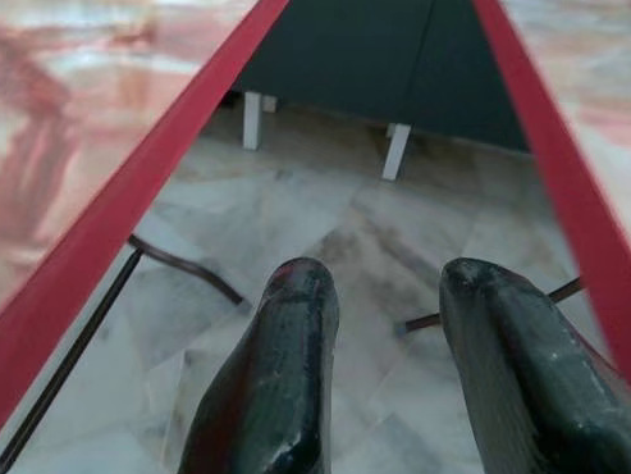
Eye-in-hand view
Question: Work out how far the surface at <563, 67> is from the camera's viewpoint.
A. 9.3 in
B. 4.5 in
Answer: A.

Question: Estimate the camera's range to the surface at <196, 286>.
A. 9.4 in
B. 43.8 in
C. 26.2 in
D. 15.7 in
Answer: B.

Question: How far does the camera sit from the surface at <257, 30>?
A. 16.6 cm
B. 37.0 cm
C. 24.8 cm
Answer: C.

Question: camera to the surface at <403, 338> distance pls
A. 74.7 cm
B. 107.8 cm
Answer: B.

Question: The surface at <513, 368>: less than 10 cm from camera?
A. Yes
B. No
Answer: A.

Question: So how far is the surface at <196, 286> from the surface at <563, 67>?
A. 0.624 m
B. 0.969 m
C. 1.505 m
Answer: B.

